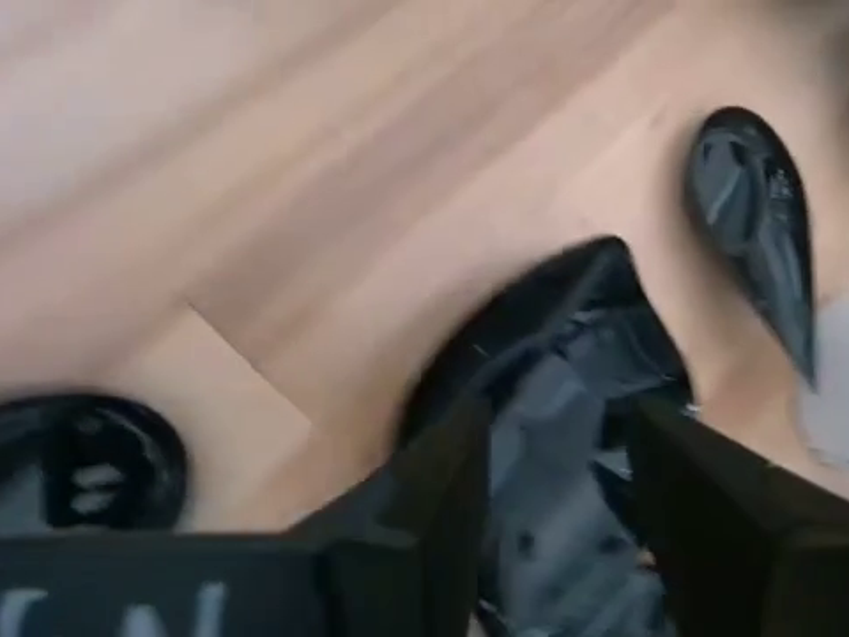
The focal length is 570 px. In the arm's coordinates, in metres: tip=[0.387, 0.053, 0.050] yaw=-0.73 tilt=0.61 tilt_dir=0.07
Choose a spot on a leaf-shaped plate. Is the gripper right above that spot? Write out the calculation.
Leaf-shaped plate: pixel (559, 337)
Where the gripper would land: (500, 414)
Error right in the image ~ 0.014 m
Error up in the image ~ 0.018 m
Image right, in the arm's axes = (cos(yaw), sin(yaw)) = (cos(-0.73), sin(-0.73)) = (0.745, -0.667)
Image up, in the arm's axes = (-sin(yaw), cos(yaw)) = (0.667, 0.745)
Move = error right * image right + error up * image up = 0.014 * (0.745, -0.667) + 0.018 * (0.667, 0.745) = (0.022, 0.004) m
Target = tip + move = (0.387, 0.053) + (0.022, 0.004) = (0.409, 0.057) m
Length of the move = sqrt(0.022**2 + 0.004**2) = 0.022 m
Lined up (within 0.02 m)? 0.022 >= 0.02, so no
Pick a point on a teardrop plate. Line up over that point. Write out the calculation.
Teardrop plate: pixel (754, 213)
Where the gripper would land: (500, 414)
Error right in the image ~ 0.099 m
Error up in the image ~ 0.062 m
Image right, in the arm's axes = (cos(yaw), sin(yaw)) = (cos(-0.73), sin(-0.73)) = (0.745, -0.667)
Image up, in the arm's axes = (-sin(yaw), cos(yaw)) = (0.667, 0.745)
Move = error right * image right + error up * image up = 0.099 * (0.745, -0.667) + 0.062 * (0.667, 0.745) = (0.115, -0.020) m
Target = tip + move = (0.387, 0.053) + (0.115, -0.020) = (0.502, 0.033) m
Length of the move = sqrt(0.115**2 + (-0.020)**2) = 0.117 m
Already lined up (within 0.02 m)? 0.117 >= 0.02, so no
